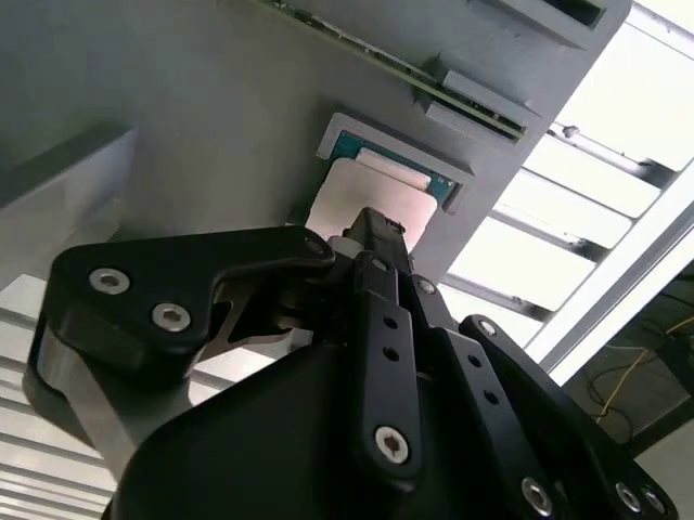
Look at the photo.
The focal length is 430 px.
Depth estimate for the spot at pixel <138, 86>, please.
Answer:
15.7 centimeters
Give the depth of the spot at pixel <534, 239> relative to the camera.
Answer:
19.1 centimeters
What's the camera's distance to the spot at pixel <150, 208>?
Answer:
18.4 centimeters
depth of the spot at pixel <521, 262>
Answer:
19.8 centimeters
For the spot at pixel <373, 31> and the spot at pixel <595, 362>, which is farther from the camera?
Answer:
The spot at pixel <595, 362>
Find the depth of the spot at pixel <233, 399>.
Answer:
6.7 centimeters
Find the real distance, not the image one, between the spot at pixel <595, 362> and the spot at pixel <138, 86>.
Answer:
152.9 centimeters
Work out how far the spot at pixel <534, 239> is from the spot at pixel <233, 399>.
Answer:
16.3 centimeters
